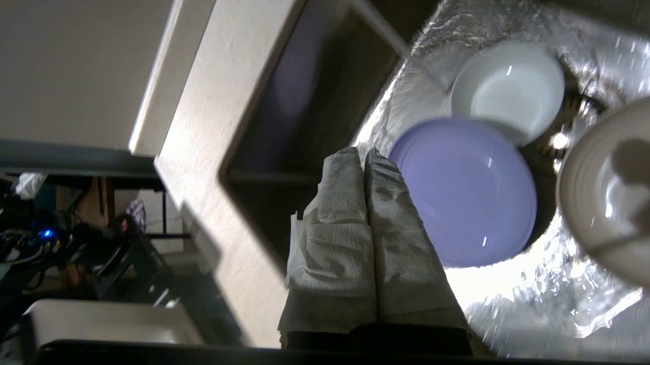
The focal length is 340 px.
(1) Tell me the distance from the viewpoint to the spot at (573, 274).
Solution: approximately 37.0 centimeters
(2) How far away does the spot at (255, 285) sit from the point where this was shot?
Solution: approximately 39.2 centimeters
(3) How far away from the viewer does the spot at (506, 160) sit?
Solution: approximately 35.6 centimeters
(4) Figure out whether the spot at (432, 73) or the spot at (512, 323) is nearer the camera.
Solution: the spot at (512, 323)
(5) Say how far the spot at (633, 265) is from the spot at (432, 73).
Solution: approximately 31.8 centimeters
